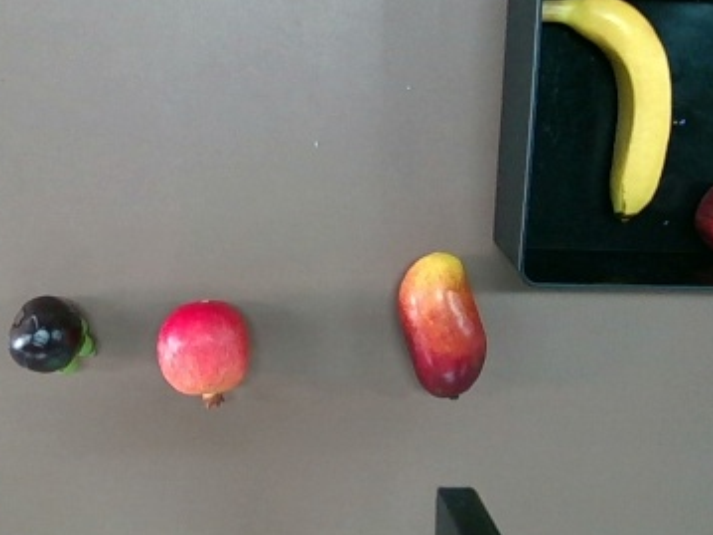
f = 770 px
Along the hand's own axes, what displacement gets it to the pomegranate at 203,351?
left: 1.5 inches, down: 3.2 inches, forward: 17.3 inches
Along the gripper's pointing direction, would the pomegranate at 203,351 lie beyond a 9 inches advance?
yes
